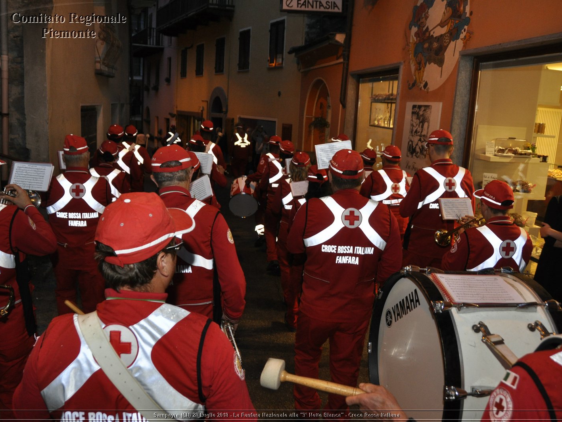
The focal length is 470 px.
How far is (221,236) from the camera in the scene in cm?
336

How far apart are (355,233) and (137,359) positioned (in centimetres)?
229

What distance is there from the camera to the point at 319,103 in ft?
50.9

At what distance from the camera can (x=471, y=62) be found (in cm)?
680

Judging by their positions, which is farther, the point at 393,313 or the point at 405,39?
the point at 405,39

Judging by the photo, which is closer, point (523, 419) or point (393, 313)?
point (523, 419)

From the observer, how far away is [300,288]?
198 inches

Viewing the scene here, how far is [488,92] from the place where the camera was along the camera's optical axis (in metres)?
6.65

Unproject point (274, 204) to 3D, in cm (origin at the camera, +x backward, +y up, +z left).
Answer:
(-689, 9, 9)

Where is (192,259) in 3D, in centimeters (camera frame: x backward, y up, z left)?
(-343, -35, 64)

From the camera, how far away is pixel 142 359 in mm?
1674

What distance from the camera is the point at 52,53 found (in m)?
8.78

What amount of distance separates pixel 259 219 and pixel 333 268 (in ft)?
19.2

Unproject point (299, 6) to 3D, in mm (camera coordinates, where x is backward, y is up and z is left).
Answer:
(-10394, 4486, -400)

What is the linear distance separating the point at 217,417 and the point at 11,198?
2.78 m

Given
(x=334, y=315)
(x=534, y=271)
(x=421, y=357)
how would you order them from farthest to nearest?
(x=534, y=271) → (x=334, y=315) → (x=421, y=357)

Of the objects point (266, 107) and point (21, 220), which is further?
point (266, 107)

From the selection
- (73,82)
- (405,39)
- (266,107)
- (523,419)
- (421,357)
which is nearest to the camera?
(523,419)

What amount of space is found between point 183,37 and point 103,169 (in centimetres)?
2554

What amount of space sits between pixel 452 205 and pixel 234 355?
360 cm

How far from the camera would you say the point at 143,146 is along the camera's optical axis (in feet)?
36.2

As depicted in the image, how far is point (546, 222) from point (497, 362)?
2.94 m

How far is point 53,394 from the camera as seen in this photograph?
5.51 ft
